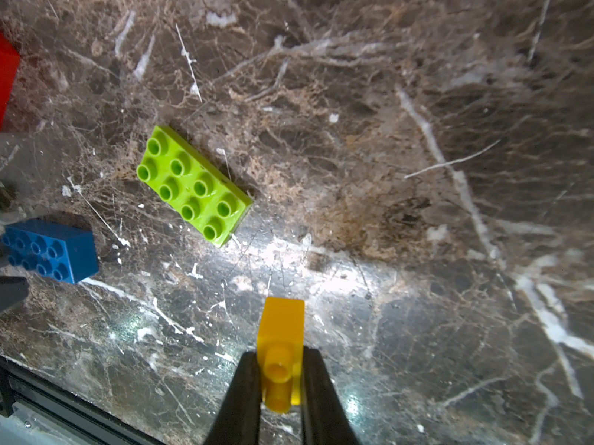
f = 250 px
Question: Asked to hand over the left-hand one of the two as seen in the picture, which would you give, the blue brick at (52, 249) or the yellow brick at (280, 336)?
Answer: the blue brick

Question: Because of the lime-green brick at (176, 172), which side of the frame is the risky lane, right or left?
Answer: left

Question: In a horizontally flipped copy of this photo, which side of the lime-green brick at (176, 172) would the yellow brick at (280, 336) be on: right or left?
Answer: left

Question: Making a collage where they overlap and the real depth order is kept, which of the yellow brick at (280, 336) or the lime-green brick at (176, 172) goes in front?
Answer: the yellow brick

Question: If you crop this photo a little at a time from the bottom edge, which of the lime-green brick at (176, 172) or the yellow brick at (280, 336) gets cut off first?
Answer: the yellow brick

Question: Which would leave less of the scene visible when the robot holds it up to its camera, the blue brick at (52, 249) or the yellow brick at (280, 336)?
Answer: the blue brick

